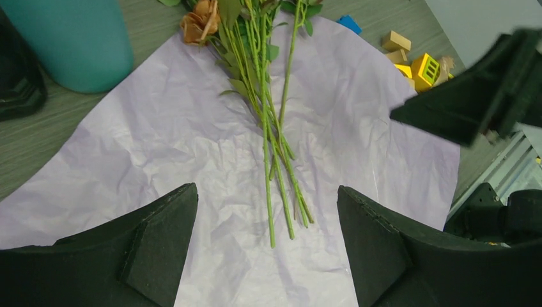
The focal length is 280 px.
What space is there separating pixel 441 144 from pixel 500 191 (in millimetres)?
205

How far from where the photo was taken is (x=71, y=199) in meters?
0.301

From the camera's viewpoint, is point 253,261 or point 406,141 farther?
point 406,141

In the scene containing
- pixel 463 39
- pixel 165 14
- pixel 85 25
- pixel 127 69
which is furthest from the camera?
pixel 463 39

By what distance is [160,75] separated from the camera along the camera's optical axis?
36.9cm

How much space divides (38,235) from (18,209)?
0.106 feet

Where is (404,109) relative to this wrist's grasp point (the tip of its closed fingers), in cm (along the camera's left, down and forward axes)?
(-14.0, -6.4, 13.2)

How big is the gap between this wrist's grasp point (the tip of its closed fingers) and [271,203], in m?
0.250

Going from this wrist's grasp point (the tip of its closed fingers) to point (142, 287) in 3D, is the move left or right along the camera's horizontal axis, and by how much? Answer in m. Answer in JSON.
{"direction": "left", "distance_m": 0.037}

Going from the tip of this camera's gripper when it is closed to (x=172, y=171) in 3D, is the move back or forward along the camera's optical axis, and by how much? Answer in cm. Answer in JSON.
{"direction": "forward", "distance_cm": 19.4}

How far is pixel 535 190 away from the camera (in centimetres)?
41.4

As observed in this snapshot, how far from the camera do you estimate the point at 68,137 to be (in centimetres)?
32.2

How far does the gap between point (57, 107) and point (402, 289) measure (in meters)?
0.395

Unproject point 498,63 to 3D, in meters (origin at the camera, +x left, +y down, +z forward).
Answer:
(-0.190, -0.076, 0.229)

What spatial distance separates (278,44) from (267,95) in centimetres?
10.8

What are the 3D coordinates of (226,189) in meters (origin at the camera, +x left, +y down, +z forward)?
(0.060, 0.048, 0.375)

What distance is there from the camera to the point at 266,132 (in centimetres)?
40.7

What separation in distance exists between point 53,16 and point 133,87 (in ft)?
0.402

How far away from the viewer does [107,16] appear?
255 millimetres

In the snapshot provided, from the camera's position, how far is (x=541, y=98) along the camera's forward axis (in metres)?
0.236

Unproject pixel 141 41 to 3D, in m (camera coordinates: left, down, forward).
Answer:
(0.180, -0.156, 0.381)

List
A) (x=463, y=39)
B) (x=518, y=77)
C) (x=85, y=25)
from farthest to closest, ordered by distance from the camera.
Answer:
1. (x=463, y=39)
2. (x=85, y=25)
3. (x=518, y=77)

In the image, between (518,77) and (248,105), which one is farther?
(248,105)

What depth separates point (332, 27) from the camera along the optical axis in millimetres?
481

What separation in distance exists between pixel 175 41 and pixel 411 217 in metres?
0.465

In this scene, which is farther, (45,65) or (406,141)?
(406,141)

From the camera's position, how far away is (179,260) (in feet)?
0.399
